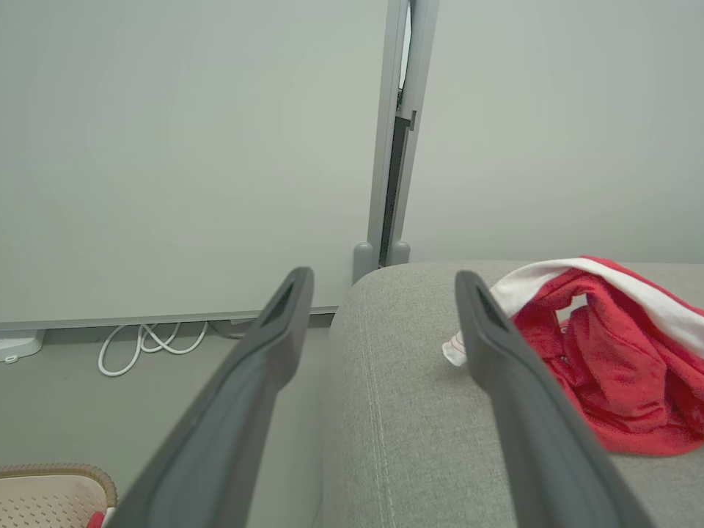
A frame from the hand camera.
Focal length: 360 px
> So which is further, the spot at pixel [383, 396] or the spot at pixel [70, 201]?
spot at pixel [70, 201]
> Along the viewing direction, how far away is the spot at pixel [345, 439] (metres)? Just the number.
0.304
> Please report the distance between the lens and the spot at pixel [504, 223]. Use metres. Just the number.
0.742
> distance from camera to the spot at pixel [470, 463] (metres)? Just the number.
0.233
> Quick check: how far is the spot at pixel [70, 201] from the spot at pixel [504, 223] (metres)? Just the number.
0.792
> What depth would a depth sensor at the camera report for the spot at pixel [185, 175] (metres)? Just the number.
0.612
> What's the length of the vector from the spot at pixel [383, 396] to the spot at pixel [345, 439] (metres)? Just the number.
0.051
